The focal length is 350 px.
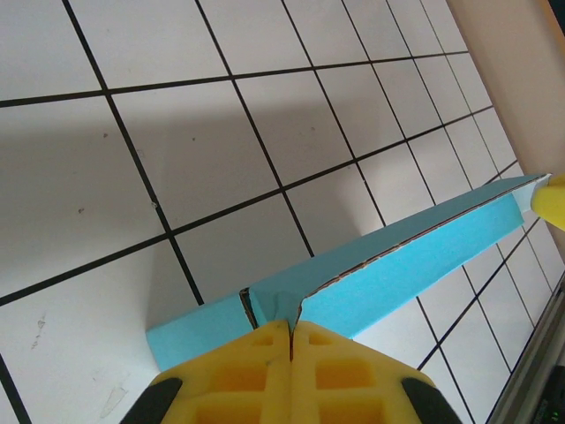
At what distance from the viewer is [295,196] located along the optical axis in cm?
28.9

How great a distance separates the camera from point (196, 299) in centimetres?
22.2

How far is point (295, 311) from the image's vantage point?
0.284 feet

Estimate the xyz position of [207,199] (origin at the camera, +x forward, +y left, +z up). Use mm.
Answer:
(244, 51, 10)

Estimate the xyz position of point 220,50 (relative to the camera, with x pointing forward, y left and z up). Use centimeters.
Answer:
(28.4, 5.0, 13.4)

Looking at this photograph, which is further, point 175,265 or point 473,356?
point 473,356

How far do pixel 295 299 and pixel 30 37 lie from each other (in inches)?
9.08

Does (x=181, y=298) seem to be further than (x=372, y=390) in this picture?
Yes

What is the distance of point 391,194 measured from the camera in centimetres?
36.3

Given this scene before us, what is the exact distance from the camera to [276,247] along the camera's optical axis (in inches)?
10.47

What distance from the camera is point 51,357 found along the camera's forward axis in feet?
0.569

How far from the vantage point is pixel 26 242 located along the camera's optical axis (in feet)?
0.589

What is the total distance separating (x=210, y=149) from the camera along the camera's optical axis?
0.255 m

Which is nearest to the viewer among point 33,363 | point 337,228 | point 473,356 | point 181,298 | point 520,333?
point 33,363

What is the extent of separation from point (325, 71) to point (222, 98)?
0.436 ft

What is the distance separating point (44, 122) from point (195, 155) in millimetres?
90

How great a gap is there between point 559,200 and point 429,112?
0.290 m
